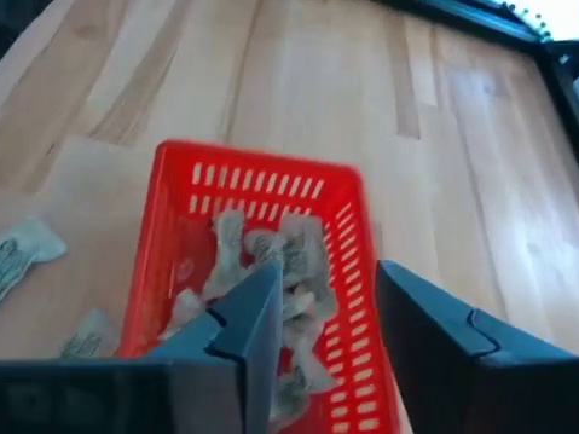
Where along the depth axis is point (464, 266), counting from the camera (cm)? About 28.3 cm
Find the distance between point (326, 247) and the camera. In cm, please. About 23.9 cm
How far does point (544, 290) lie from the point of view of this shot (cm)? About 29.2 cm
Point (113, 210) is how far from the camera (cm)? About 23.3 cm
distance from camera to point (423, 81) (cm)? About 38.8 cm
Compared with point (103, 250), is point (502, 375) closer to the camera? Yes
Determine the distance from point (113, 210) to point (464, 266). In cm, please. About 24.0 cm
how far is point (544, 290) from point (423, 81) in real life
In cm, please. About 22.2 cm
